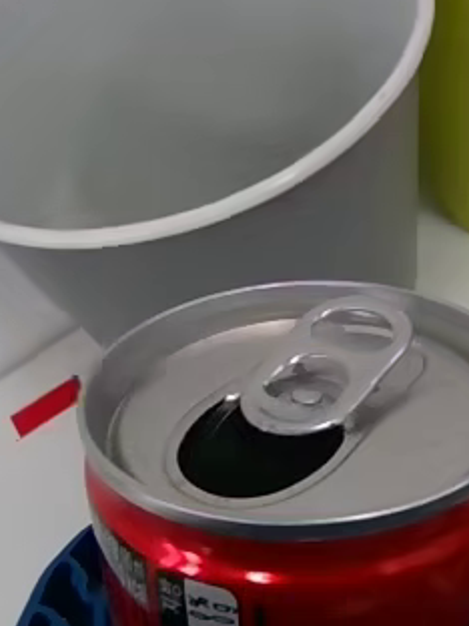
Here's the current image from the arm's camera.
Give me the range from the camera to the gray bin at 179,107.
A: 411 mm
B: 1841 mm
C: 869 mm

A: 411 mm

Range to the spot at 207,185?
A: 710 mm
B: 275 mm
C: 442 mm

C: 442 mm

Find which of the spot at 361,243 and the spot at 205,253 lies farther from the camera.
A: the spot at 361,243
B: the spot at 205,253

A: the spot at 361,243

